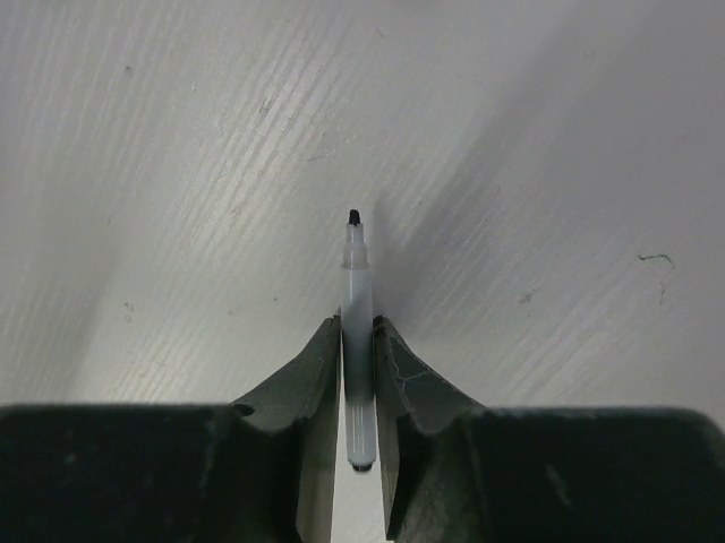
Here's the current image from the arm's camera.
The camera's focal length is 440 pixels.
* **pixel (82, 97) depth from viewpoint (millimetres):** 135
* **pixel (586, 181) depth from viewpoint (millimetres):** 125
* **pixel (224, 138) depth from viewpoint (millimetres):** 134
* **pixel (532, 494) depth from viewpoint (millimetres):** 31
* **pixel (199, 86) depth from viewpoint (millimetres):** 129
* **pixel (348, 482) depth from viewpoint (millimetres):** 179
